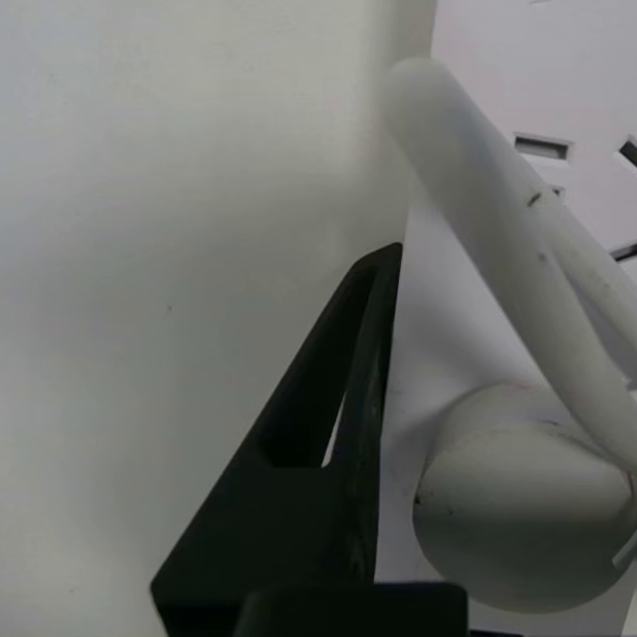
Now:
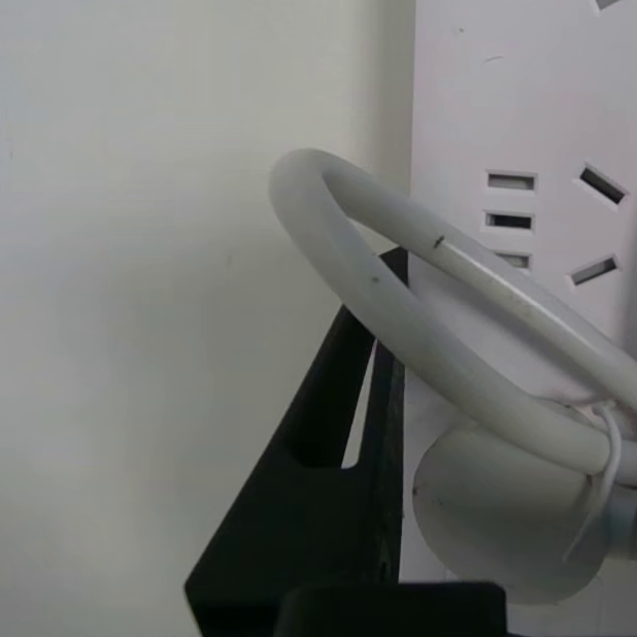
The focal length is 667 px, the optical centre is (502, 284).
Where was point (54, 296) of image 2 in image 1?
out of view
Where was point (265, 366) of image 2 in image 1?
[203, 417]
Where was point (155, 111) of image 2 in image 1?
[43, 107]
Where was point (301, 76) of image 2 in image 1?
[233, 62]
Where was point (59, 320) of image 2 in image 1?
out of view
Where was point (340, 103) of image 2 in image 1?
[285, 96]
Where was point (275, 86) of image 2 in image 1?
[200, 74]
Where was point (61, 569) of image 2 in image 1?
out of view
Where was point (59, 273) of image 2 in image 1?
out of view
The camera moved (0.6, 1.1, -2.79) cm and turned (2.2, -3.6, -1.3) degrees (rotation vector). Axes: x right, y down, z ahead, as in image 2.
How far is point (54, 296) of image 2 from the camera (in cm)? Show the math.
In image 1: out of view, so can't triangulate
Depth ≈ 16.6 cm
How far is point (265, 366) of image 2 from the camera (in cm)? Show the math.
In image 1: (203, 417)
Lens distortion: small
Corrected for the turn = (203, 417) rotated by (-2.2, 3.6, 1.3) degrees = (247, 434)
Parallax in y = 434 − 366 = 68 px
Pixels from centre = 434 − 284 = 150 px
Depth = (focal length × move down − pixels from centre × move ahead) ÷ parallax = (667 × 1.1 − 150 × (-2.79)) ÷ 68 = (733.7 − (-418.5)) ÷ 68 = 1152.2 ÷ 68 = 16.9 cm
